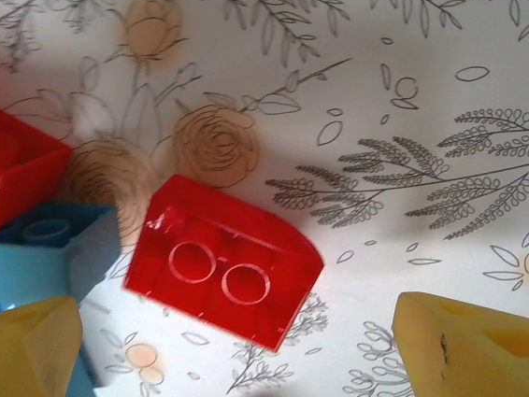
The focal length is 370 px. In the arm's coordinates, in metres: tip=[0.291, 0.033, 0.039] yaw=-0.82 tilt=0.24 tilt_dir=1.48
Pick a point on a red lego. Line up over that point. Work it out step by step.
Red lego: pixel (225, 271)
Spot straight below the gripper: (241, 291)
Offset right in the image ≈ -0.005 m
Offset up in the image ≈ 0.005 m
Image right, in the arm's axes = (cos(yaw), sin(yaw)) = (cos(-0.82), sin(-0.82)) = (0.682, -0.731)
Image up, in the arm's axes = (-sin(yaw), cos(yaw)) = (0.731, 0.682)
Move = offset right × image right + offset up × image up = -0.005 × (0.682, -0.731) + 0.005 × (0.731, 0.682) = (0.000, 0.007) m
Goal = tip + move = (0.291, 0.033) + (0.000, 0.007) = (0.291, 0.040) m
Distance to move = √(0.000² + 0.007²) = 0.007 m
Lined up before the move (within 0.02 m)? 0.007 < 0.02, so yes
